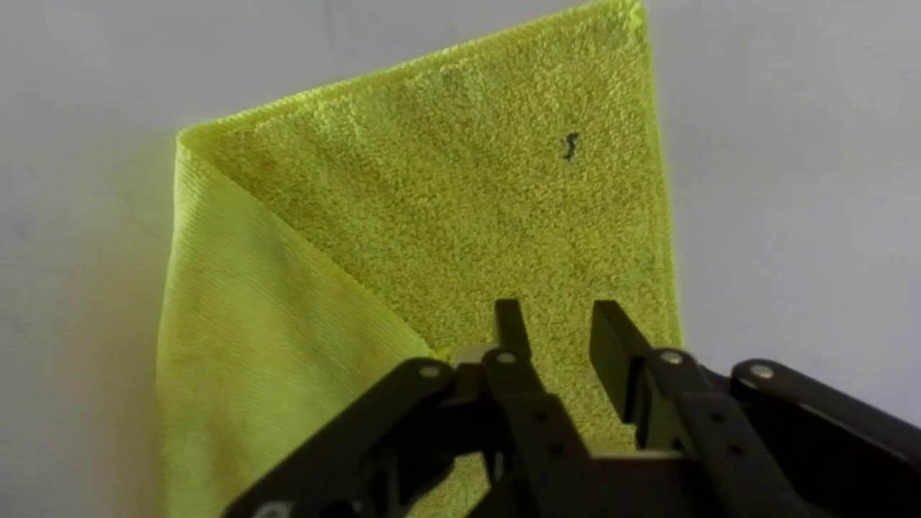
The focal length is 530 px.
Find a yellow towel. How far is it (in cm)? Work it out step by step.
Position in the image: (436, 188)
Edges: (166, 300), (667, 216)
Size in pixels = √((667 - 166)² + (300 - 216)²) = 508 px
Actual size ≈ 19.6 cm
Depth = focal length × actual size / size in pixels = 530 × 19.6 / 508 = 20.4 cm
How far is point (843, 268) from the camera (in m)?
0.210
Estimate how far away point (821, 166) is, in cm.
19.9
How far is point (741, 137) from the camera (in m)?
0.197
